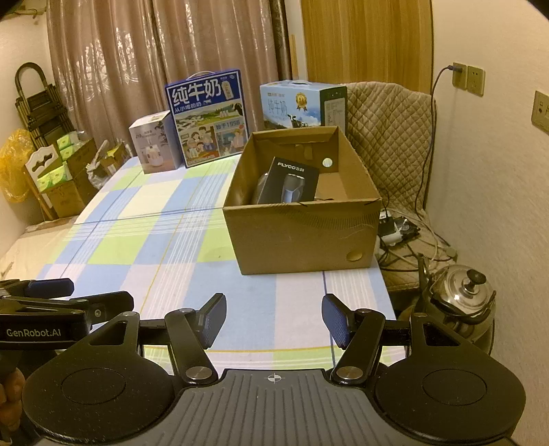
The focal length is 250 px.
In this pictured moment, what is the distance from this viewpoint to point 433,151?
0.86 m

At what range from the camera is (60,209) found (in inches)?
46.20

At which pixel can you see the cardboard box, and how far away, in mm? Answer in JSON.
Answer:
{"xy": [302, 233], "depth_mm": 351}

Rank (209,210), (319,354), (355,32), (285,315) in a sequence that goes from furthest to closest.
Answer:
1. (355,32)
2. (209,210)
3. (285,315)
4. (319,354)

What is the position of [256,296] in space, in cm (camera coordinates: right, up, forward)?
(-2.6, -8.9, 38.1)

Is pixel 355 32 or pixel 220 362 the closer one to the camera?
pixel 220 362

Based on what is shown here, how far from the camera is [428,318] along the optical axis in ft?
0.25

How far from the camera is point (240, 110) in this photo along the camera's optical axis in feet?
2.35

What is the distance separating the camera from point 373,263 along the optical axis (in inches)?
15.66

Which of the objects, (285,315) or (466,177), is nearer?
(285,315)

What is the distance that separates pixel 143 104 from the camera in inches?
59.93

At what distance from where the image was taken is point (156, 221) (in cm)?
57.4

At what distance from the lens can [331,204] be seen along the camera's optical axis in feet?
1.05

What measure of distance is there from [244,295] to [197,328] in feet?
1.00

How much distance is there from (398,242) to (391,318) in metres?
0.59

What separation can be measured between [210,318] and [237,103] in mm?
749

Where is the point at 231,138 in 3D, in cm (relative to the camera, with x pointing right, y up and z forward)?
(-13.5, 31.2, 76.7)

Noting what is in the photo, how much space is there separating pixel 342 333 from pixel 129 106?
2.07 meters
